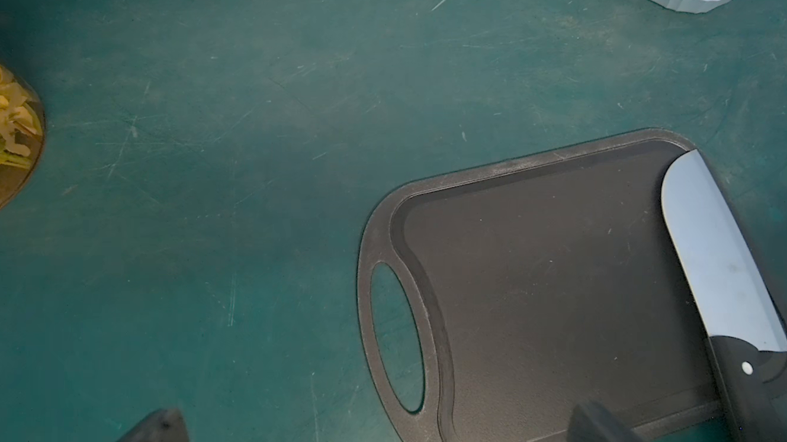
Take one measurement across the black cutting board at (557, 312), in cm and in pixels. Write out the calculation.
Physical span ≈ 24.5 cm
Edges: (366, 356), (687, 283)
Span in pixels = sqrt((687 - 366)^2 + (356 - 283)^2) = 329 px
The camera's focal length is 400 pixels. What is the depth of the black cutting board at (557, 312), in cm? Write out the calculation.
Distance = focal length * physical span / span in pixels = 400 * 24.5 / 329 = 29.8 cm
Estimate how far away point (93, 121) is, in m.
0.322
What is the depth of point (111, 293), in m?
0.280
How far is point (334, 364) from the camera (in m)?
0.271
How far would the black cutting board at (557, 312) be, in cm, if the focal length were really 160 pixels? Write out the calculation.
Distance = focal length * physical span / span in pixels = 160 * 24.5 / 329 = 11.9 cm
